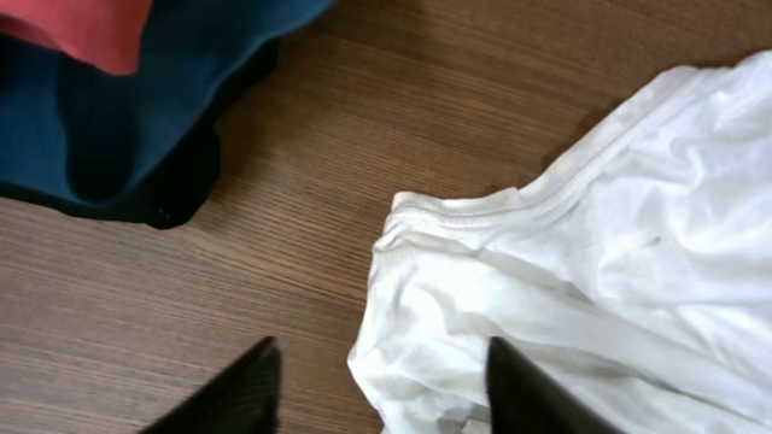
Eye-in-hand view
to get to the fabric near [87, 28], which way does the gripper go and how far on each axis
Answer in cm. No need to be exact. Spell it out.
Seven centimetres to the left / seven centimetres up / four centimetres forward.
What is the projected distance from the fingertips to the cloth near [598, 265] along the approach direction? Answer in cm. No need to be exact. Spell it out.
Twelve centimetres.
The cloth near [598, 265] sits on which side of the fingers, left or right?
Right.
